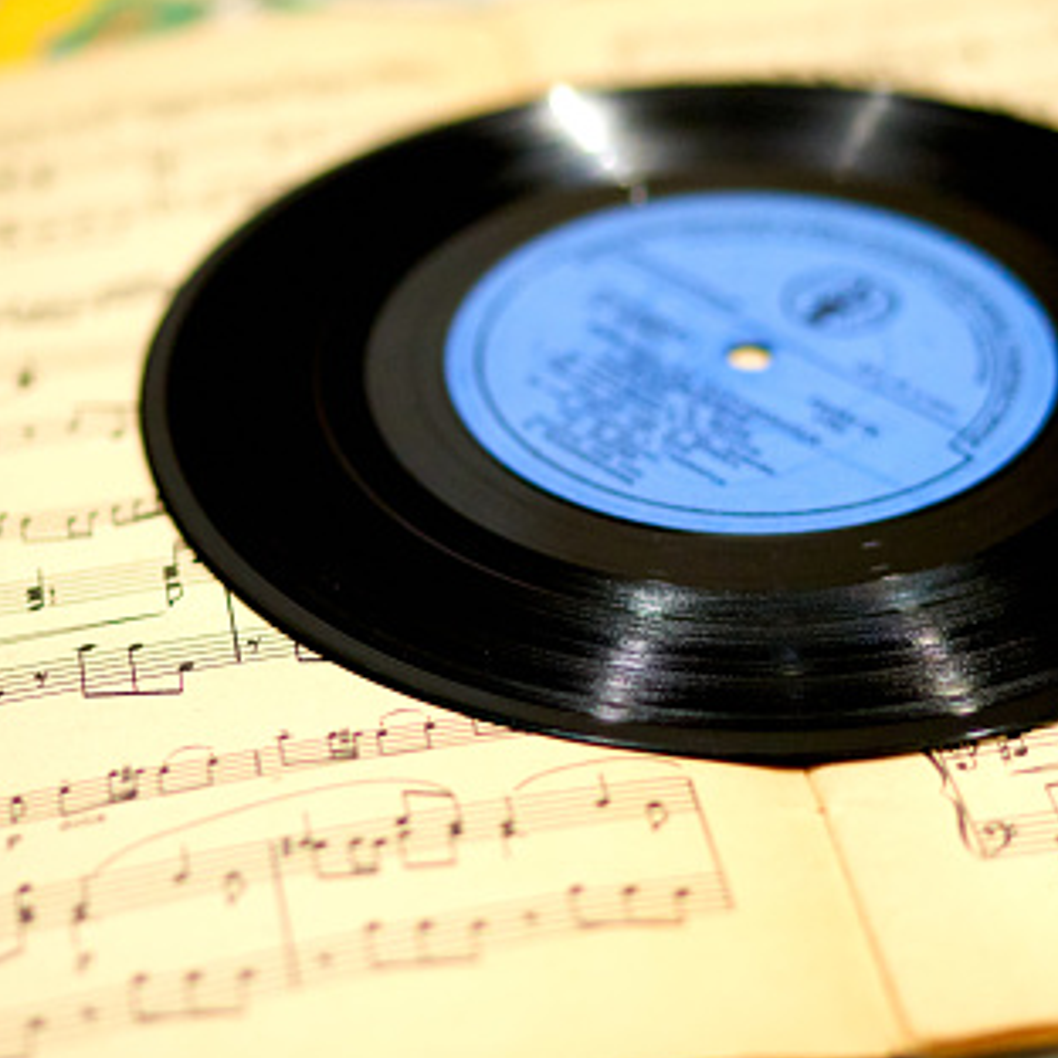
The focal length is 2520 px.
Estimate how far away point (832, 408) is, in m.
0.36
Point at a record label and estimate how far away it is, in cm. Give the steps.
Pixel: (751, 361)
Endpoints: (371, 367), (1056, 367)
Apparent size = 1056 - 371 = 685 px
Real size ≈ 10.1 cm
Depth = focal length × real size / apparent size = 2520 × 10.1 / 685 = 37.2 cm
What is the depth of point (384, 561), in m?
0.33
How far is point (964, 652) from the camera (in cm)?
31.7
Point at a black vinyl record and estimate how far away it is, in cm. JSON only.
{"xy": [754, 422], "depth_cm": 36.0}
